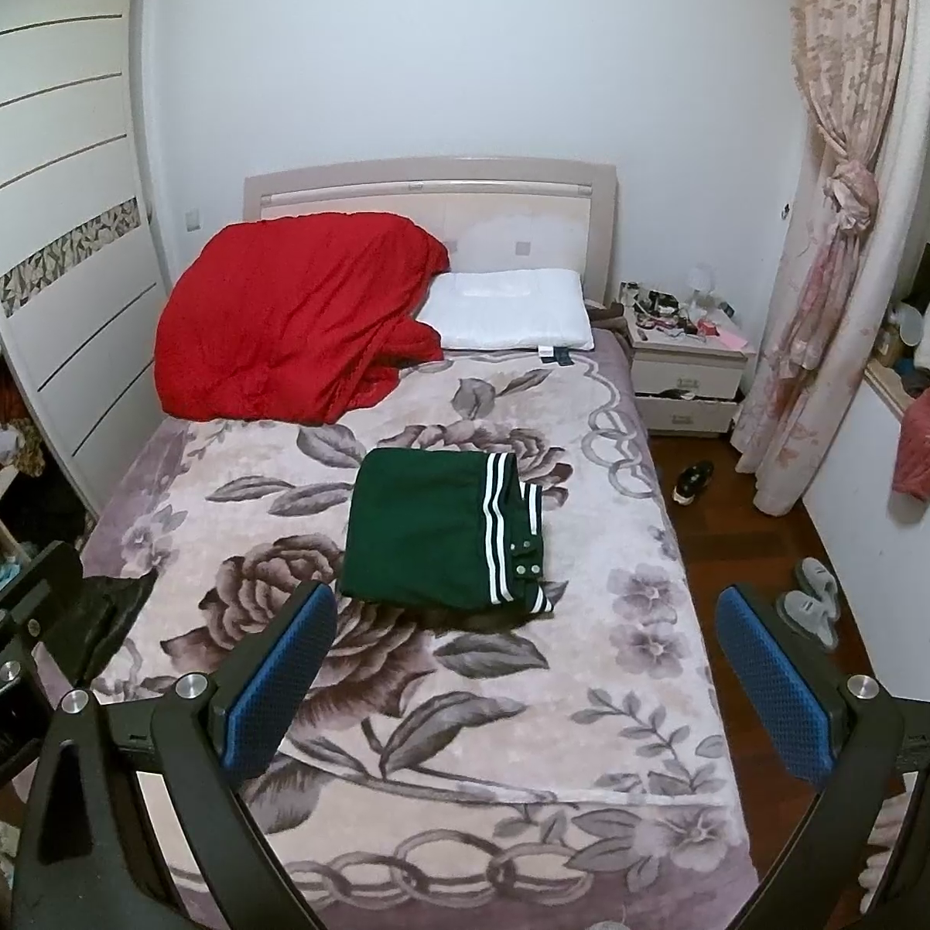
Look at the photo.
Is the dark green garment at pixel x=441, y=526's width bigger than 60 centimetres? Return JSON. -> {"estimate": false}
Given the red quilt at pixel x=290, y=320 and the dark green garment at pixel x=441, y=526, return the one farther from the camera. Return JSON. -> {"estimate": "red quilt"}
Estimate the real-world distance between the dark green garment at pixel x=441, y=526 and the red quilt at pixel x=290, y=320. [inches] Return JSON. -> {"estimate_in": 32.8}
